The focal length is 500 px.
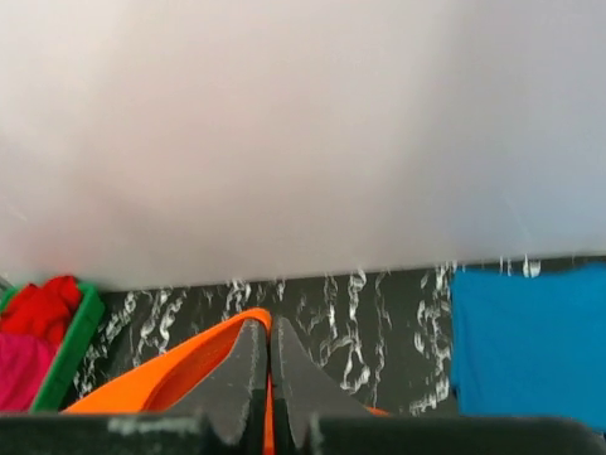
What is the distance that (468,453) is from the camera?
32 mm

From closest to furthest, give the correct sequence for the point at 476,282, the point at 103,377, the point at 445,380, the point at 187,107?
1. the point at 187,107
2. the point at 445,380
3. the point at 476,282
4. the point at 103,377

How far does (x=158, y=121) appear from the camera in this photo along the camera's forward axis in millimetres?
630

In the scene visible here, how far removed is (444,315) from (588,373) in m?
0.194

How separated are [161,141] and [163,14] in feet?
0.581

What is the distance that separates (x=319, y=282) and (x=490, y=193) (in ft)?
1.018

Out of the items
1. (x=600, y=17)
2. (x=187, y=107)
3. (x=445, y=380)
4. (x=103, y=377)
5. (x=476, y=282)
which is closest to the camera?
(x=600, y=17)

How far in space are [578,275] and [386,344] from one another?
27.4 centimetres

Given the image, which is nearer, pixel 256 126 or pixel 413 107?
pixel 413 107

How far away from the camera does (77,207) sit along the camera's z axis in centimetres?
78.4

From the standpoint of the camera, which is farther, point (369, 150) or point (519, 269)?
point (519, 269)

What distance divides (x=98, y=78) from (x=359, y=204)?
373mm

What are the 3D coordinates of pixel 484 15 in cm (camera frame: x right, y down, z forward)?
(17.1, -19.9, 48.8)

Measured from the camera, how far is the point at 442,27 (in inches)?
19.69

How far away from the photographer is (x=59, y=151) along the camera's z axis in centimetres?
69.1

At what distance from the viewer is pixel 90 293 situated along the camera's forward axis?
911 mm

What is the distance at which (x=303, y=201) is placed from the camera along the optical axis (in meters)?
0.712

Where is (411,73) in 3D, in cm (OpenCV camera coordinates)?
(11.4, -16.3, 54.2)

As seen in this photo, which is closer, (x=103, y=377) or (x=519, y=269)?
(x=519, y=269)

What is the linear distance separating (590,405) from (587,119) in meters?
0.321

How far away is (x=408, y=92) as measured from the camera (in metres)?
0.560

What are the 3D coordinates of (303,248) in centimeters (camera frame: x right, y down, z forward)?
(-0.1, 3.5, 79.6)

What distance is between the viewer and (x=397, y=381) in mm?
676
